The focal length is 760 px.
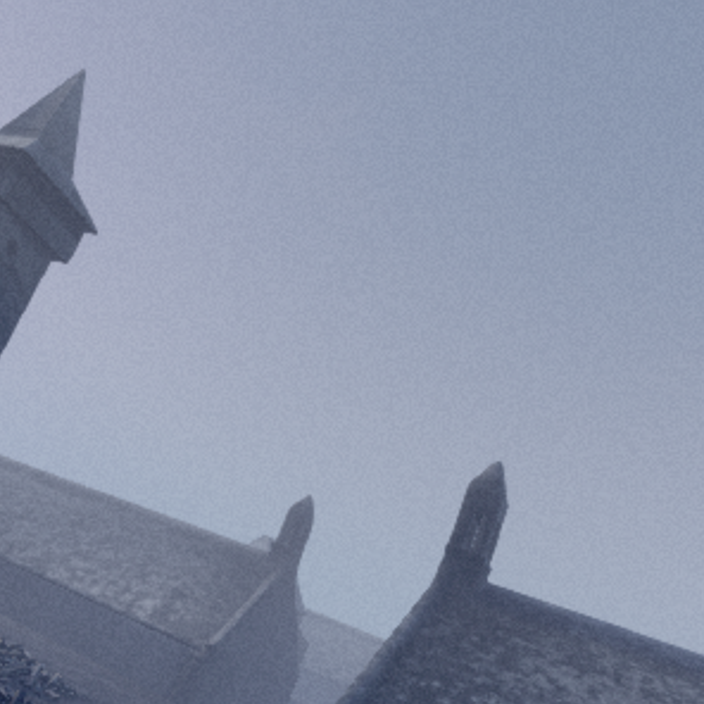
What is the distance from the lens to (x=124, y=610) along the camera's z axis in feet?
126

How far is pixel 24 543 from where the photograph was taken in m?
43.1

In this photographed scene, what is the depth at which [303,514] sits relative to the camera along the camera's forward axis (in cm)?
4459

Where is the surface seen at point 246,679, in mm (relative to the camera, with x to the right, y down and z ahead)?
(-6111, 18582, 41132)

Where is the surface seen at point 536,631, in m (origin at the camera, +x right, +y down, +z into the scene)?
(5.44, 8.59, 23.46)

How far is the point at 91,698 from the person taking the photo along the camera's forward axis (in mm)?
27396

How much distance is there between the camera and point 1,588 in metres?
40.8

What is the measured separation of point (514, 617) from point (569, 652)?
75.9 inches

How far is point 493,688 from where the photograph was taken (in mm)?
20899

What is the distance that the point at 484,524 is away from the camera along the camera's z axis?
25784mm

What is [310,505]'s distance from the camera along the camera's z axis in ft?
149

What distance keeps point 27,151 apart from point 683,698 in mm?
24699

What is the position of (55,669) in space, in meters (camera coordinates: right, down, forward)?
(-12.74, 13.65, 30.10)

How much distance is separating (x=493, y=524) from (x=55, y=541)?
96.8ft

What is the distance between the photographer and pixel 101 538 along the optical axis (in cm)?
4440

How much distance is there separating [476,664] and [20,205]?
19622 mm
